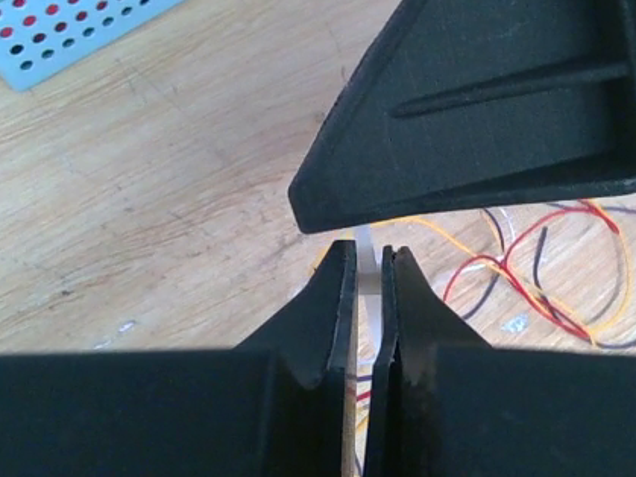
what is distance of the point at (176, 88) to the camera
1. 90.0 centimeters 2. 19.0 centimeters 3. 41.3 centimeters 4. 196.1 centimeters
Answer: 3. 41.3 centimeters
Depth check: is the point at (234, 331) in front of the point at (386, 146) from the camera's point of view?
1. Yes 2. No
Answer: 2. No
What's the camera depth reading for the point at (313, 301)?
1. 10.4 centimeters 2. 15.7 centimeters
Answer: 1. 10.4 centimeters
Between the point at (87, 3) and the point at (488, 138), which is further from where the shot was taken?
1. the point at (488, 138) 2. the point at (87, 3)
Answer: 2. the point at (87, 3)
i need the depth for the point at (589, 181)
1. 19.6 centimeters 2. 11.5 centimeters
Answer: 2. 11.5 centimeters
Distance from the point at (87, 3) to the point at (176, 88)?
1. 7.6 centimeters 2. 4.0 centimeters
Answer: 1. 7.6 centimeters
